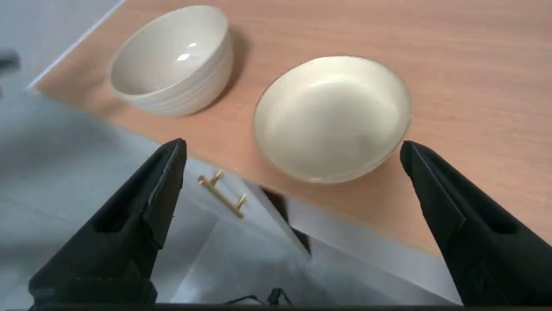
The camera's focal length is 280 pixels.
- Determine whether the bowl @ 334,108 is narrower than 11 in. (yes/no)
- yes
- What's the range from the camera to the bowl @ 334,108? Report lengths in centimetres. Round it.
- About 31 cm from the camera.
